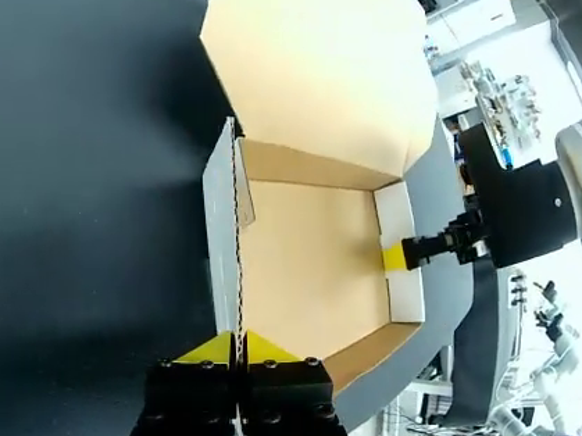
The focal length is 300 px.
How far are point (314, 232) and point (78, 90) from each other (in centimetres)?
18.5

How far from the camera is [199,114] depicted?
0.569 feet

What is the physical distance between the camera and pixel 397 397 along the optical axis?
1.364m

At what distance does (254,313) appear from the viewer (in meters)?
0.171

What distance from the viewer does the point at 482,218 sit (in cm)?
19.2

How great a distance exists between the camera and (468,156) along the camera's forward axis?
195 mm

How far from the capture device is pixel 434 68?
322.4 cm

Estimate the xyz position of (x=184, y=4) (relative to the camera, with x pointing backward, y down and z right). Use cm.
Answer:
(-18.3, -17.8, -7.8)

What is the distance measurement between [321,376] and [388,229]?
0.713ft

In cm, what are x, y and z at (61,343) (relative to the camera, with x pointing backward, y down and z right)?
(-9.6, 6.0, -10.4)

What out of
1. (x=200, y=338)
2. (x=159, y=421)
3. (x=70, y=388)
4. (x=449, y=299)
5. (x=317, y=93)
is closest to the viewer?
(x=159, y=421)

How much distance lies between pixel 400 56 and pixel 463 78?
3.832 metres

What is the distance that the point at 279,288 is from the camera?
0.187 metres

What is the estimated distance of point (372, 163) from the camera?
226 millimetres

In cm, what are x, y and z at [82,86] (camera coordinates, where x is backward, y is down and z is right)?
(-12.3, -7.8, -11.4)

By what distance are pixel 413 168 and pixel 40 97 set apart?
1.358 ft

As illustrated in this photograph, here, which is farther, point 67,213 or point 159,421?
point 67,213

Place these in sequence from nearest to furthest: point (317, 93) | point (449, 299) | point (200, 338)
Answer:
point (200, 338)
point (317, 93)
point (449, 299)

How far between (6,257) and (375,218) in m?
0.290

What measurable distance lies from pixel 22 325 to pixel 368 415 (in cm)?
29.1

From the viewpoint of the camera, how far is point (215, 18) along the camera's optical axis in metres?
0.111

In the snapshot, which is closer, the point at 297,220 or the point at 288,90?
the point at 288,90

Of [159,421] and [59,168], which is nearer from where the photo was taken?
[159,421]
